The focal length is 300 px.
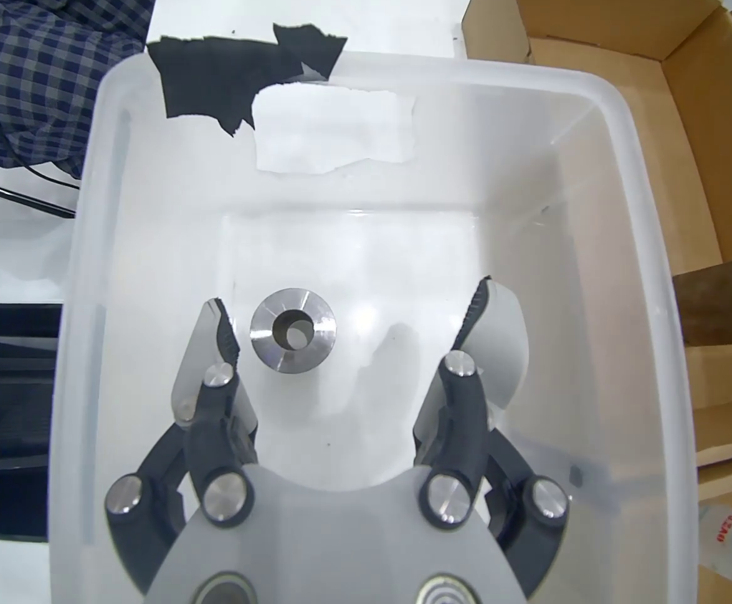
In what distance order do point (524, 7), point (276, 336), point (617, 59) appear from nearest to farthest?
point (276, 336)
point (524, 7)
point (617, 59)

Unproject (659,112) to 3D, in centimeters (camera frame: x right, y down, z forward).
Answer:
(26.0, -16.6, 24.2)

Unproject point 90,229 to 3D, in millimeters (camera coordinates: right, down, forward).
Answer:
(-86, -23, 84)

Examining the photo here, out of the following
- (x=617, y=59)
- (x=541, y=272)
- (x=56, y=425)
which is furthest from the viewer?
(x=617, y=59)

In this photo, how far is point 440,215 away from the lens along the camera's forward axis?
0.665 feet

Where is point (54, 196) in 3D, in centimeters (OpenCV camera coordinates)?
(-54.6, -18.4, 45.8)

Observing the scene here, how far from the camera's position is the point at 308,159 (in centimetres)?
14.7

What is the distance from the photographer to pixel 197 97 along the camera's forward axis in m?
0.106

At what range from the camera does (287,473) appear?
169mm

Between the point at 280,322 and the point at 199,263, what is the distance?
0.086m

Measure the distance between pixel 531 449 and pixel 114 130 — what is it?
233 millimetres

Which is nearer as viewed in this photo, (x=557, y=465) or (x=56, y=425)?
(x=56, y=425)

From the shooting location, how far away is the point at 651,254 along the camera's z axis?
0.105 m

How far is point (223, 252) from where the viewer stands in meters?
0.183

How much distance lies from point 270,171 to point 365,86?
0.232 feet

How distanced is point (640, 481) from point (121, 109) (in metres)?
0.225

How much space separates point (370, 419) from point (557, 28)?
0.344 metres

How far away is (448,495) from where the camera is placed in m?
0.058

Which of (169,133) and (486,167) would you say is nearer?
(169,133)

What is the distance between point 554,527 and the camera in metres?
0.068

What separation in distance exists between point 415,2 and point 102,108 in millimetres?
275

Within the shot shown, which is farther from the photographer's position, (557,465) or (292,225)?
(292,225)

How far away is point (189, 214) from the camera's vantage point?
17.9cm
